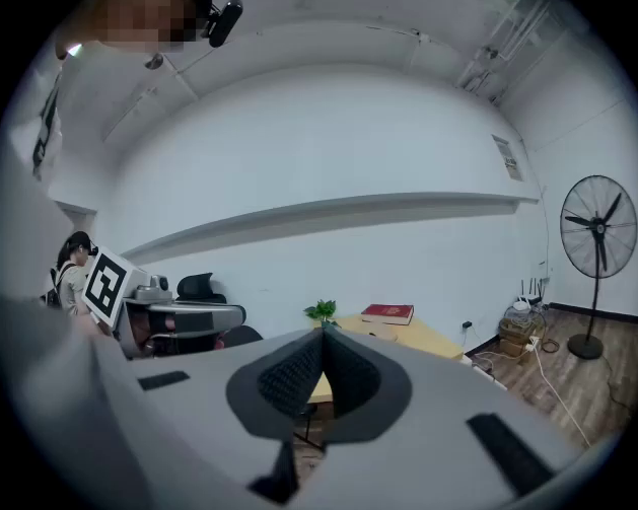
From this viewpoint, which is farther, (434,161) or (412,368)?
(434,161)

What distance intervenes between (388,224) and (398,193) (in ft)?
0.78

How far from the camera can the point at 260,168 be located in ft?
2.94

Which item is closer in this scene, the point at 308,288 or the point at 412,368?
the point at 412,368

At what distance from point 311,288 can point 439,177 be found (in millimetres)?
1234

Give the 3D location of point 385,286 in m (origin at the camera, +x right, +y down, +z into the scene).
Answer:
(0.473, 0.224, 1.021)

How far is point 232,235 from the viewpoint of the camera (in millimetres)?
1070

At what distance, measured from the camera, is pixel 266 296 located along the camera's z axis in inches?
41.51

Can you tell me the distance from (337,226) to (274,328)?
34.01 inches

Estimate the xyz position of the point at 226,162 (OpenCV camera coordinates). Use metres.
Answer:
(-0.660, -0.652, 0.901)

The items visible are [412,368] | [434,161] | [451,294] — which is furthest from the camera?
[451,294]

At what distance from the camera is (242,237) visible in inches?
41.99

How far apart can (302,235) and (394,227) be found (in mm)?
658

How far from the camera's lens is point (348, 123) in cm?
89.4

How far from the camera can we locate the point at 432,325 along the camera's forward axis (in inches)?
39.49

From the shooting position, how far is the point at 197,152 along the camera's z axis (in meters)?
0.91

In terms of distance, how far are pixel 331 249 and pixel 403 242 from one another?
0.53 metres

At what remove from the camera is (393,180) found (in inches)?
34.55

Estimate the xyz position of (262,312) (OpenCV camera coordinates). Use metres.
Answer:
(-0.417, 0.424, 1.054)

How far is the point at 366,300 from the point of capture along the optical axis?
1025 mm

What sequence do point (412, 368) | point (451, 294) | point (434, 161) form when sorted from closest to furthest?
point (412, 368), point (434, 161), point (451, 294)

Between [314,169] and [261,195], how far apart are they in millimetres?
373
